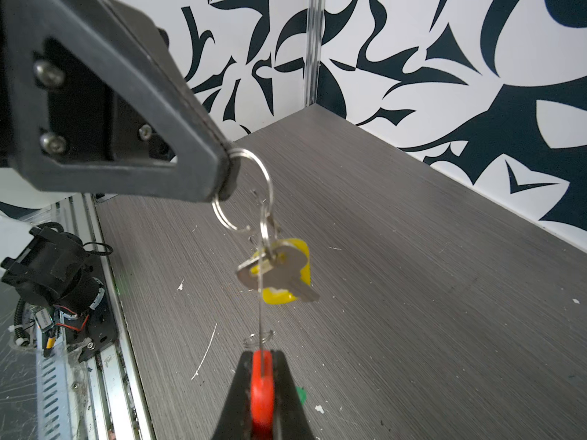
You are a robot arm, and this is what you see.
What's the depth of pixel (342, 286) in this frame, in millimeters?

About 433 mm from the camera.

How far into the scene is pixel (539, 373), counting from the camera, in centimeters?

It's roughly 36.9 cm from the lens.

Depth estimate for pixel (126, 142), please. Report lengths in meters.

That's 0.098 m.

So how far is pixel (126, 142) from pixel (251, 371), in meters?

About 0.099 m.

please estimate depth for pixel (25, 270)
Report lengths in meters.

0.270 m or so.

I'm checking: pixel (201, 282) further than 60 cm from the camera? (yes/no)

no

